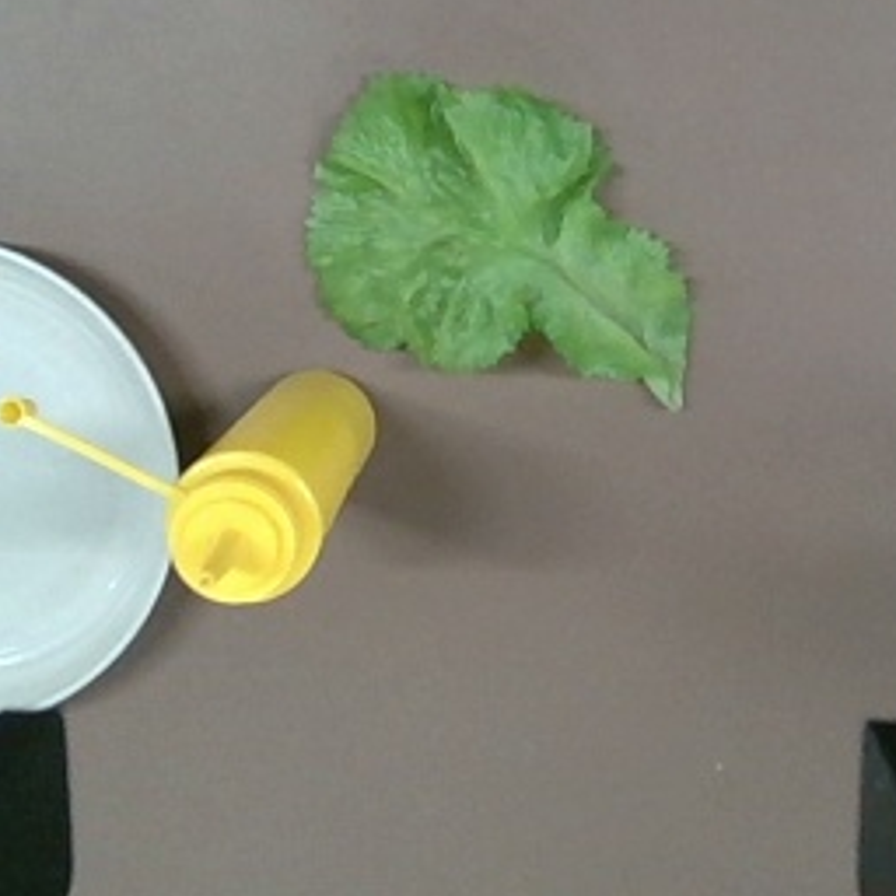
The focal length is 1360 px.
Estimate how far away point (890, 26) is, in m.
0.529
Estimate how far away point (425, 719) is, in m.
0.563
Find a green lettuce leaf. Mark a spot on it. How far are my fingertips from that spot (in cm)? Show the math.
Where the fingertips would meet: at (474, 751), depth ≈ 16.4 cm
Green lettuce leaf: at (488, 232), depth ≈ 53.4 cm
Ahead = object depth − fingertip depth = 53.4 − 16.4 = 37.0 cm
Right of the fingertips ≈ -1.9 cm
Down from the fingertips ≈ -7.0 cm
Total distance = √(ahead² + right² + down²) = √(37.0² + (-1.9)² + (-7.0)²) = 37.7 cm
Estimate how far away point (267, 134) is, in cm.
53.8
